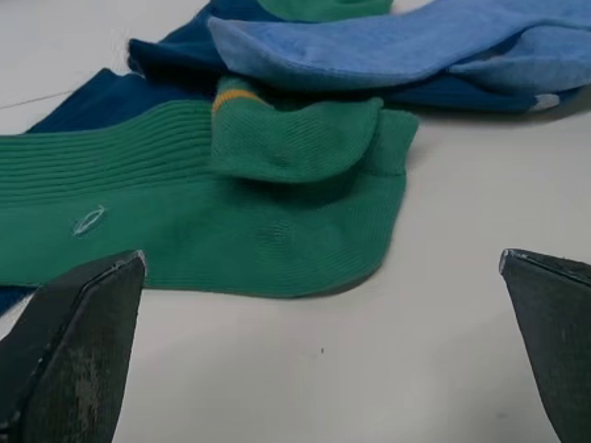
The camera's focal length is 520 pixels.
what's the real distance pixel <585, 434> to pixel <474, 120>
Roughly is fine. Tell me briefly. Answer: About 6 in.
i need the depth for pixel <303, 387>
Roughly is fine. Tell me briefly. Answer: Close to 5 in.
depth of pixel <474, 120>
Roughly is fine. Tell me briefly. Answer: 9 in.
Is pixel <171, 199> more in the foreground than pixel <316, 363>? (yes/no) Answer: No.
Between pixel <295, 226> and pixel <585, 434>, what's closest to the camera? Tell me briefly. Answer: Going with pixel <585, 434>.
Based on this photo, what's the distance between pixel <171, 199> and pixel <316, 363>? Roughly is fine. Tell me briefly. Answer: About 3 in apart.
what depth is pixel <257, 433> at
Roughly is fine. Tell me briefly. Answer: About 5 in from the camera.
